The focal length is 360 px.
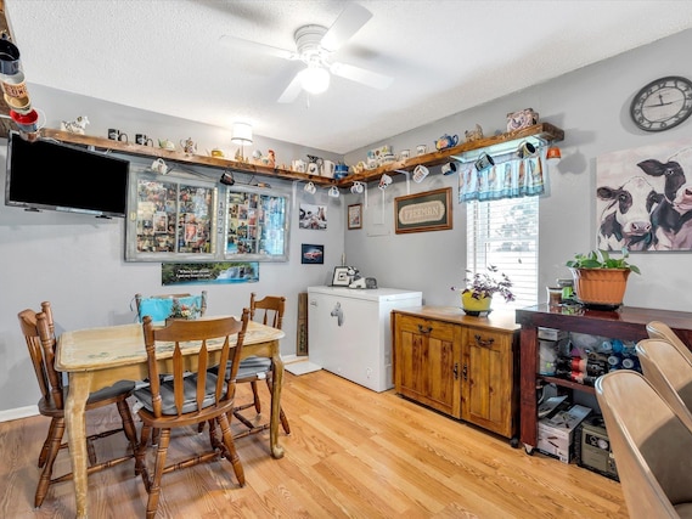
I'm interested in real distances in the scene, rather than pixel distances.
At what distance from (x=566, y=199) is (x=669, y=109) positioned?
0.74 m

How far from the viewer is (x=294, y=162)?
398cm

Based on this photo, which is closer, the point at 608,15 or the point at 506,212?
the point at 608,15

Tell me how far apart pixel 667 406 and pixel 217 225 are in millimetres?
3508

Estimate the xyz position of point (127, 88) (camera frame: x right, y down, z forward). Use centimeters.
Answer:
(-173, -136, 282)

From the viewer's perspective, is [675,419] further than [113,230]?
No

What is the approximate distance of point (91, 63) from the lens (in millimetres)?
2464

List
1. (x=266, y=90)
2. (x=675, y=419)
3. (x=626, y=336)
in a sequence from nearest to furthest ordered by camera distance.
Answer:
(x=675, y=419) → (x=626, y=336) → (x=266, y=90)

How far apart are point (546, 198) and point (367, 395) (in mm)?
2183

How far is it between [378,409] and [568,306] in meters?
1.59

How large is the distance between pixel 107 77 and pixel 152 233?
128 centimetres

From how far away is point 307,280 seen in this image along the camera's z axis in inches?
170

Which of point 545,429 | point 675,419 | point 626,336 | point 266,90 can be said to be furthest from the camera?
point 266,90

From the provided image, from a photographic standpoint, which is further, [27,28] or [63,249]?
[63,249]

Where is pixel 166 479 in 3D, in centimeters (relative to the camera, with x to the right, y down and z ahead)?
(-101, 124, 201)

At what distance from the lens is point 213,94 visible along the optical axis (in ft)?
9.59

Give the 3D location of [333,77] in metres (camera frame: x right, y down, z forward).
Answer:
(-0.09, -1.35, 2.64)

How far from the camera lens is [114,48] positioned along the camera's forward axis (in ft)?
7.46

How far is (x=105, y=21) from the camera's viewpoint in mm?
2014

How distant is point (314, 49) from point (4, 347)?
3.14 m

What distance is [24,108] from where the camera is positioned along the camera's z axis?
1.61 m

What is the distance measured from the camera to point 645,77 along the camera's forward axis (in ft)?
7.34

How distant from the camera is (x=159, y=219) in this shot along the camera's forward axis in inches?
130
